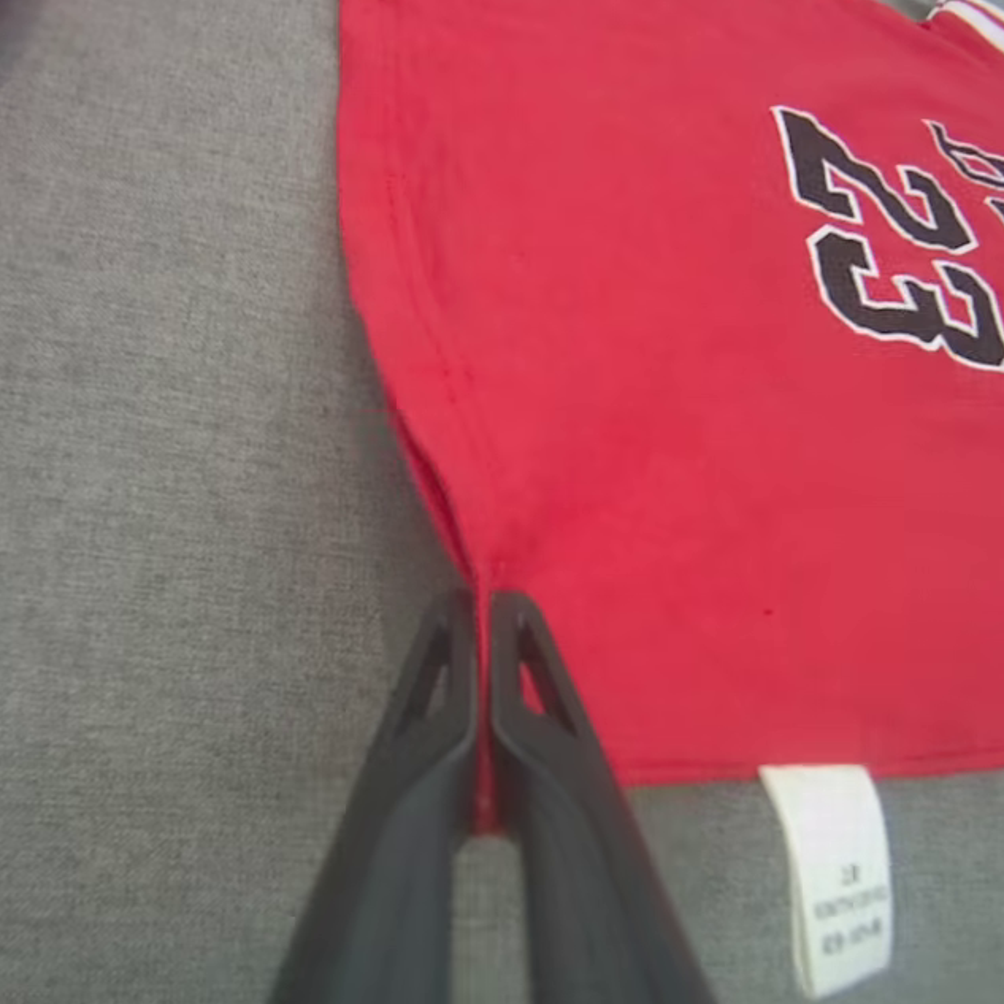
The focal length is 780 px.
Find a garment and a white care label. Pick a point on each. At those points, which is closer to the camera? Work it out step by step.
Garment: at (889, 441), depth ~ 21.7 cm
White care label: at (825, 798), depth ~ 17.7 cm
Depths: 17.7 < 21.7
Closer: white care label
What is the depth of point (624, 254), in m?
0.213
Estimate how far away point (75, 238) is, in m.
0.168
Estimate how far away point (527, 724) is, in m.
0.083
